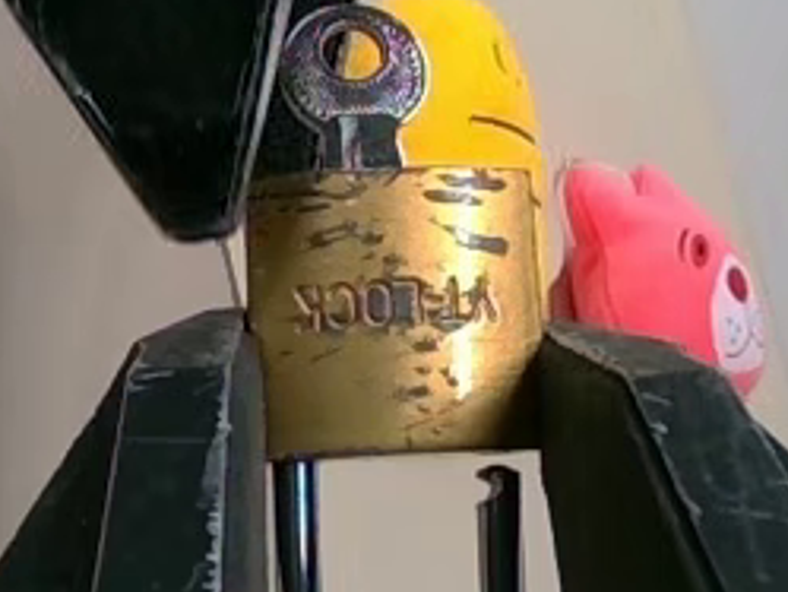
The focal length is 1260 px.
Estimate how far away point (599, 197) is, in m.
0.372
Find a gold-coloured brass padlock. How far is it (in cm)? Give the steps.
Position in the image: (394, 280)
Edges: (252, 318), (543, 304)
Apparent size = √((543 − 252)² + (318 − 304)²) = 291 px
Actual size ≈ 2.5 cm
Distance = focal length × actual size / apparent size = 1260 × 2.5 / 291 = 10.8 cm
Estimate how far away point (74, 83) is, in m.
0.084
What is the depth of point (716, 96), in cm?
57.0
